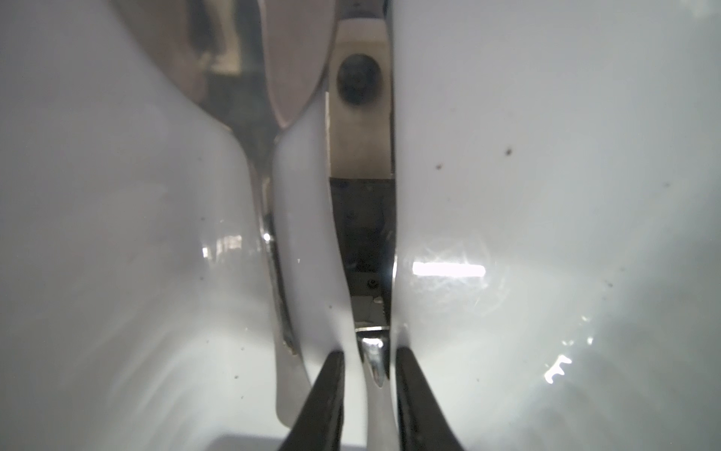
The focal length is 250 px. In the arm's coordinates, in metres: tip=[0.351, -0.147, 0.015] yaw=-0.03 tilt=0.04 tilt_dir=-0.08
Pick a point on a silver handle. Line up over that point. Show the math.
Silver handle: pixel (376, 390)
Going straight down, the gripper lands at: (362, 364)
Error right in the image ≈ 0.005 m
Error up in the image ≈ -0.016 m
Image right, in the arm's axes = (cos(yaw), sin(yaw)) = (cos(-0.03), sin(-0.03)) = (1.000, -0.030)
Image up, in the arm's axes = (-sin(yaw), cos(yaw)) = (0.030, 1.000)
Move = error right * image right + error up * image up = 0.005 * (1.000, -0.030) + (-0.016) * (0.030, 1.000) = (0.005, -0.016) m
New position = tip + move = (0.351, -0.147) + (0.005, -0.016) = (0.356, -0.163) m
Length of the move = sqrt(0.005^2 + (-0.016)^2) = 0.017 m
Lined up to begin with (within 0.02 m)? 0.017 < 0.02, so yes
